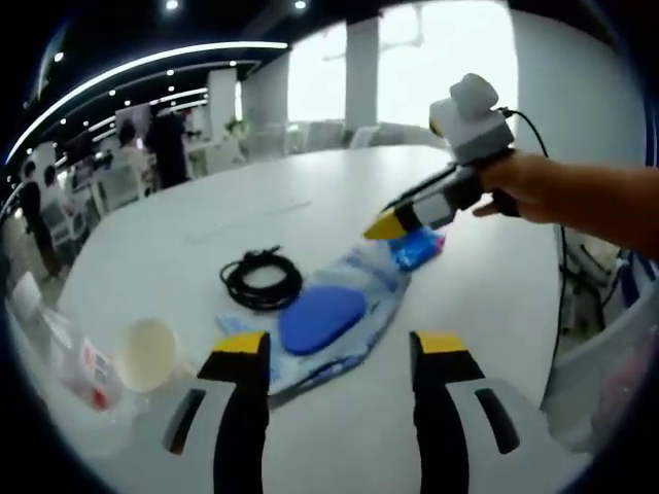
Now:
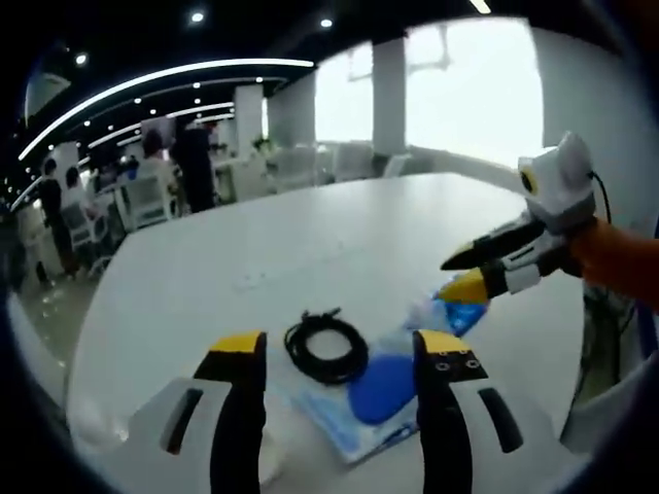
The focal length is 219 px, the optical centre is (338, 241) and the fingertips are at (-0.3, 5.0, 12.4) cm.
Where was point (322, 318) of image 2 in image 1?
[262, 255]
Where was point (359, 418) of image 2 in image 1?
[286, 348]
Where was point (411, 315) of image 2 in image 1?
[352, 251]
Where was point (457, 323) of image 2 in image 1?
[403, 260]
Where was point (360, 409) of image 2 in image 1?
[289, 340]
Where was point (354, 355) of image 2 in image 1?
[286, 283]
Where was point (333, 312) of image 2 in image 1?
[273, 249]
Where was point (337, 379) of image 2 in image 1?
[267, 306]
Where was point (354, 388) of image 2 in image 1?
[285, 318]
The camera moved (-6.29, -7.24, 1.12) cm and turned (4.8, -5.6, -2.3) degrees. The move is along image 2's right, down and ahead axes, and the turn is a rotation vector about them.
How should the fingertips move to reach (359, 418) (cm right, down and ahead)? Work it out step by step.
Match in image 1: (286, 348)
Lens distortion: too large to triangulate
Estimated depth ≈ 17.8 cm
Right of the camera ≈ 2.3 cm
Down from the camera ≈ 19.1 cm
Offset = (right, down, depth) - fingertips = (2.3, 19.1, 17.8) - (-0.3, 5.0, 12.4) = (2.6, 14.1, 5.4) cm
Between the fingers? no
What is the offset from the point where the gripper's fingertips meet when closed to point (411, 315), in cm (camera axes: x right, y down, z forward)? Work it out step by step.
Match in image 1: (352, 251)
Lens distortion: too large to triangulate
Estimated depth ≈ 33.3 cm
Right of the camera ≈ 12.0 cm
Down from the camera ≈ 12.2 cm
Offset = (right, down, depth) - fingertips = (12.0, 12.2, 33.3) - (-0.3, 5.0, 12.4) = (12.3, 7.2, 20.9) cm
Between the fingers? no
